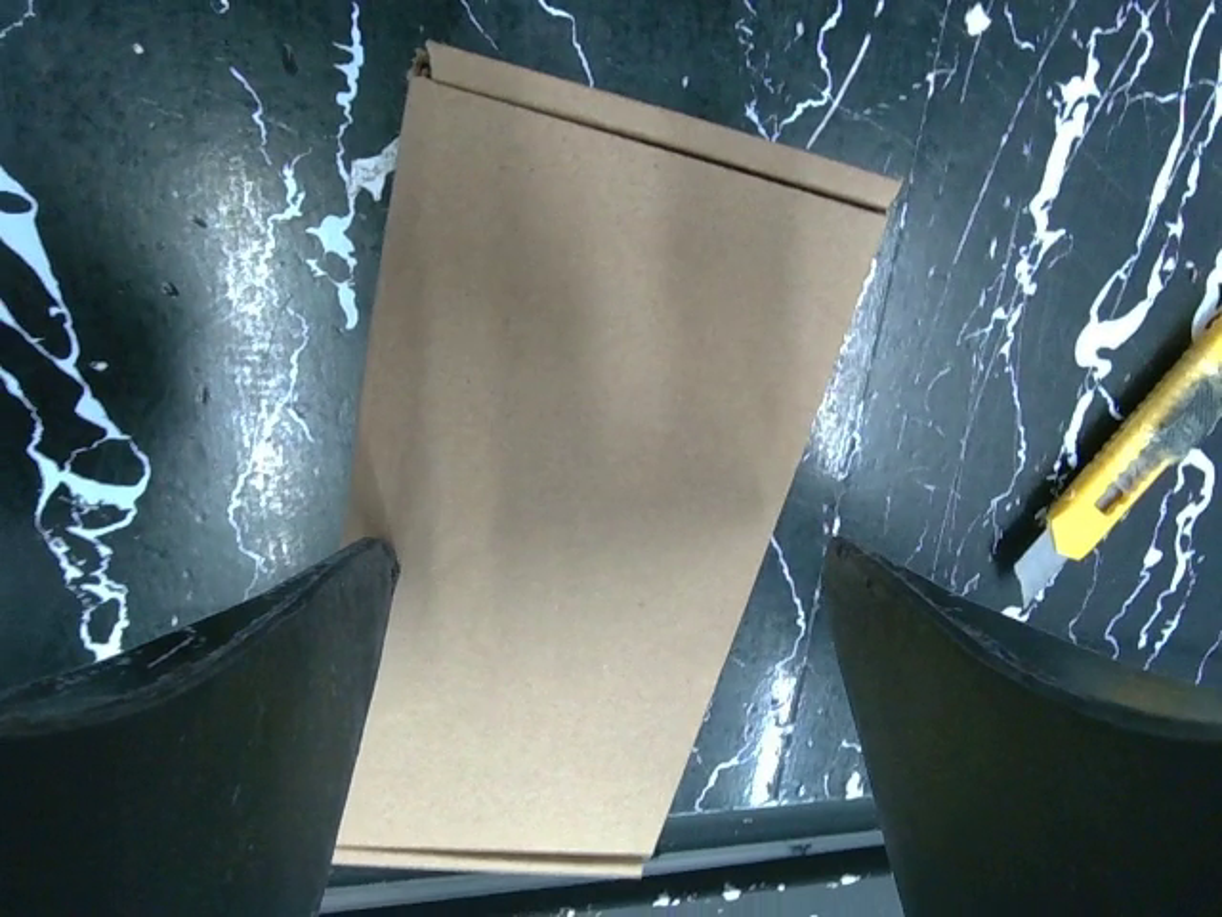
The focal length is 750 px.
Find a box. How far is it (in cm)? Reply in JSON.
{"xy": [621, 281], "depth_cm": 13.9}
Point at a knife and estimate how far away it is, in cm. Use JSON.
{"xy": [1177, 415], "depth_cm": 22.6}
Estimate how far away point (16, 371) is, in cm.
17.3
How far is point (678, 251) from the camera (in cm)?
13.9
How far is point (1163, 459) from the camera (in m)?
0.23
